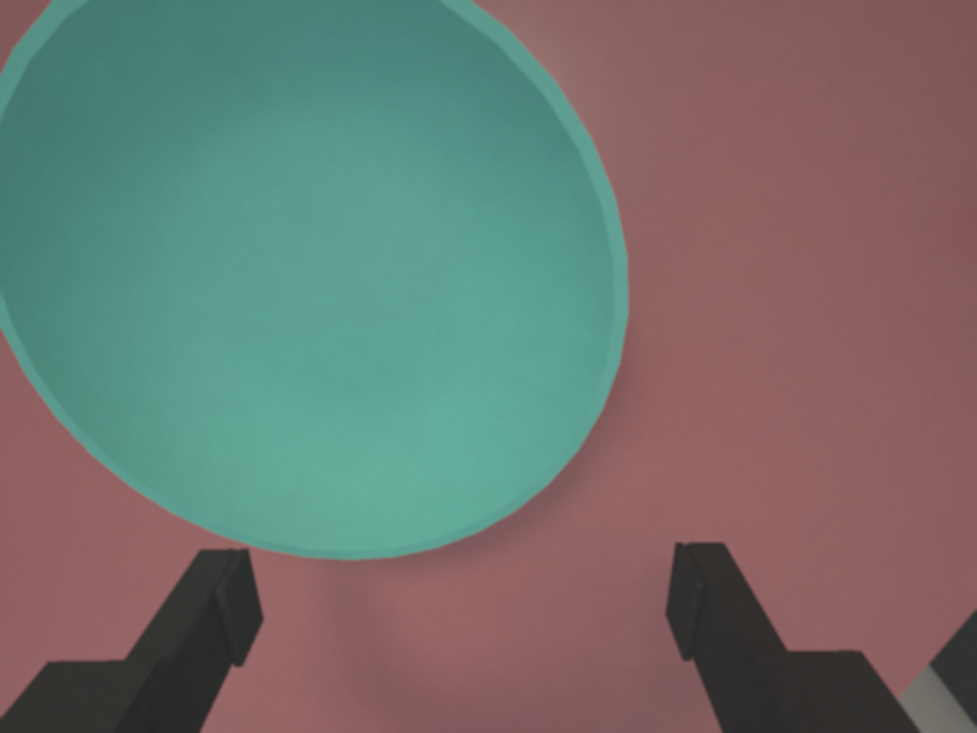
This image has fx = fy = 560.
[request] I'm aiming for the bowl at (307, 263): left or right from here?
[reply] left
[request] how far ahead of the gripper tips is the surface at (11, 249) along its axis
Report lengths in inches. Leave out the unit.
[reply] 0.6
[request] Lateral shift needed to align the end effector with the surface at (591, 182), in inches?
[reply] right 1.0
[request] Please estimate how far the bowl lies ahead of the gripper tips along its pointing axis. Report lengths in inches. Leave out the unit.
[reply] 1.4
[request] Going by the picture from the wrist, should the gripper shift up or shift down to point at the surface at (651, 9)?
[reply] up
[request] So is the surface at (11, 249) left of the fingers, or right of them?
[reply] left
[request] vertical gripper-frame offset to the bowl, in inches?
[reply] up 2.8
